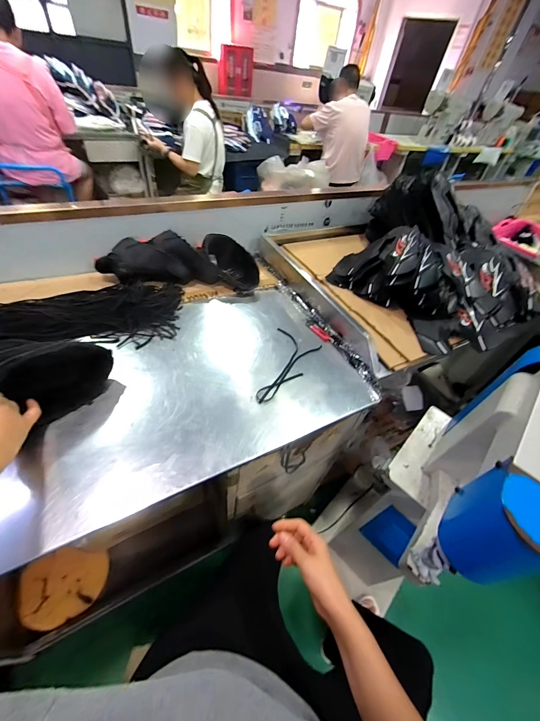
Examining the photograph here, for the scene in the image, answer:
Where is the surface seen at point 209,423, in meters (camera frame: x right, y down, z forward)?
(-0.119, 0.124, 0.569)

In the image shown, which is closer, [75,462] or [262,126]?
[75,462]

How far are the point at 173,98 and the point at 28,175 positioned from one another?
882 mm

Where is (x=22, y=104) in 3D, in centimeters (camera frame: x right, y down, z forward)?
(-113.2, -116.8, 133.1)

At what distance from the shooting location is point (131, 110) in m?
1.863

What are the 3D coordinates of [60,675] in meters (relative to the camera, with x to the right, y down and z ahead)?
(-0.609, 0.915, 0.845)

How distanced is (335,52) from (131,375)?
251.6cm

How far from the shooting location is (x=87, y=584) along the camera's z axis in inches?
35.26

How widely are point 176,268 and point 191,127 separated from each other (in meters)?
1.143

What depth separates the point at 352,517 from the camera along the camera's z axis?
1.071 meters

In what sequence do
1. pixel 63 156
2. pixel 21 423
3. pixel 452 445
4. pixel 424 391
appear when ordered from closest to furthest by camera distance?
1. pixel 21 423
2. pixel 452 445
3. pixel 424 391
4. pixel 63 156

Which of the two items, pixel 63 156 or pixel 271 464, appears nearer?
pixel 271 464

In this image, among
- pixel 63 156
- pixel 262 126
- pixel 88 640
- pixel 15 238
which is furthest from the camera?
pixel 262 126

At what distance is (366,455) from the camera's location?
122.0 centimetres

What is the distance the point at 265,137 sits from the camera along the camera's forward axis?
7.189 ft

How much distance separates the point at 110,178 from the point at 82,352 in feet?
6.437

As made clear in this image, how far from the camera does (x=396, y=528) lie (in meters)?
0.761

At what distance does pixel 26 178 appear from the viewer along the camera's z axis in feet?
4.934

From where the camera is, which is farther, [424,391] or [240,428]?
[424,391]

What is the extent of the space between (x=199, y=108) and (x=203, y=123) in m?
0.119

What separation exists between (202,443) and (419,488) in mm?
497

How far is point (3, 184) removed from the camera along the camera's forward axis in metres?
1.465

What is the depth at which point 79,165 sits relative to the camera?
1.654 meters
